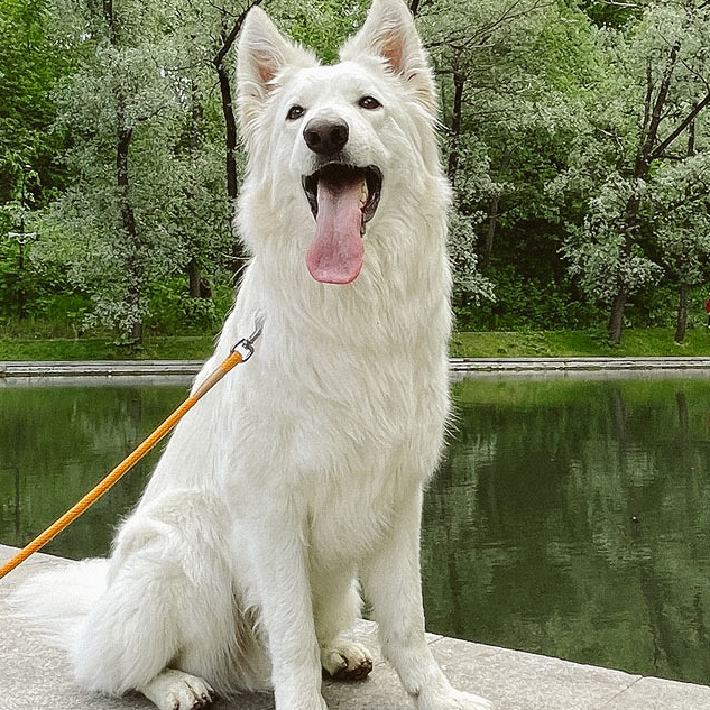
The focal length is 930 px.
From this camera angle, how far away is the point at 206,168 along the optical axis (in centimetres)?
2326

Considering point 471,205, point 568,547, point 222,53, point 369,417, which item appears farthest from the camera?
point 471,205

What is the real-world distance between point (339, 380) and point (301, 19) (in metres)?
21.6

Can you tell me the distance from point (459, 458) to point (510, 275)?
19.3m

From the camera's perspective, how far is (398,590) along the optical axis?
227 cm

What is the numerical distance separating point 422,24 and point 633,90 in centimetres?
695

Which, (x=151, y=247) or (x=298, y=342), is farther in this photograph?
(x=151, y=247)

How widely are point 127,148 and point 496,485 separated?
16.6m

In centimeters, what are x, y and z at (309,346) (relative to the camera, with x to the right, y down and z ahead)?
(-10, -2, 209)

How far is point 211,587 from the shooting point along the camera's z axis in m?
2.29

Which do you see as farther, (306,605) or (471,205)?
(471,205)

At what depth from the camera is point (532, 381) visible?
18246 mm

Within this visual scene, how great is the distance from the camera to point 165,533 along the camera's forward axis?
2295 millimetres

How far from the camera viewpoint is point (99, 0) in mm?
21320

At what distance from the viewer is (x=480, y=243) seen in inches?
1129

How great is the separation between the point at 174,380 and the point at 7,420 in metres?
6.04

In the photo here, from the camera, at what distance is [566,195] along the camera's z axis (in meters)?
27.9

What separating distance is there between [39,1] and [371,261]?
24963mm

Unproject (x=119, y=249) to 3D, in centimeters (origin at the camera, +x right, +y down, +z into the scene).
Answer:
(-541, -246, 2169)

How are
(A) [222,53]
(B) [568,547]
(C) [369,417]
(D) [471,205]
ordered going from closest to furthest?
(C) [369,417]
(B) [568,547]
(A) [222,53]
(D) [471,205]

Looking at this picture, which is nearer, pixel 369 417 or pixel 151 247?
pixel 369 417

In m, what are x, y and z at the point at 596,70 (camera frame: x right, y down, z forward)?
(7.35, -8.68, 27.40)

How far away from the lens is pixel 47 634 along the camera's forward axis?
280 cm
